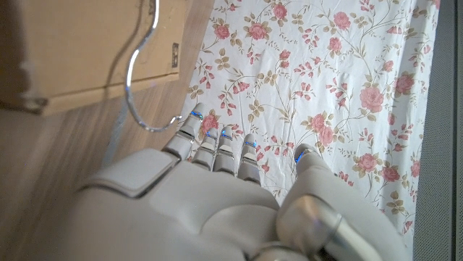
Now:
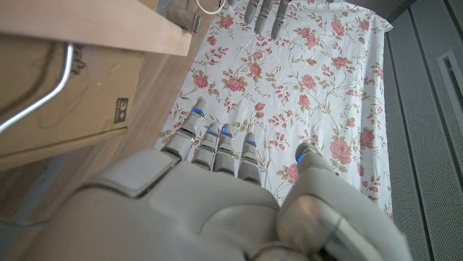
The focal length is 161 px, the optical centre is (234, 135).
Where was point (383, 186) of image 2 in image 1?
[415, 134]
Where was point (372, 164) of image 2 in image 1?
[405, 111]
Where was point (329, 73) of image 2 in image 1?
[368, 7]
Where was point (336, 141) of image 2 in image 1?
[368, 89]
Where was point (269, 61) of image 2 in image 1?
[296, 0]
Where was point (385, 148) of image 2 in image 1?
[424, 94]
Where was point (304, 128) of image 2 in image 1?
[332, 76]
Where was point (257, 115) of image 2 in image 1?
[281, 65]
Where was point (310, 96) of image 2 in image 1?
[342, 39]
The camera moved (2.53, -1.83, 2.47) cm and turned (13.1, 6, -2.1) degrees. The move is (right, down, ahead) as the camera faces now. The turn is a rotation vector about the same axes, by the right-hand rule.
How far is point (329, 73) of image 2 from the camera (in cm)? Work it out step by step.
Same point in image 1: (368, 7)
Lens distortion: small, but non-square pixels can throw off triangulation
Depth ≈ 69.2 cm
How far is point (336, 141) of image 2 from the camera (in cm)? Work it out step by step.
Same point in image 1: (368, 89)
Lens distortion: small
Corrected for the turn = (368, 89) rotated by (-13.1, -6, 2.1) degrees = (339, 133)
Disparity in y = 133 − 141 = -8 px, too small to triangulate
Depth ≈ 59.4 cm
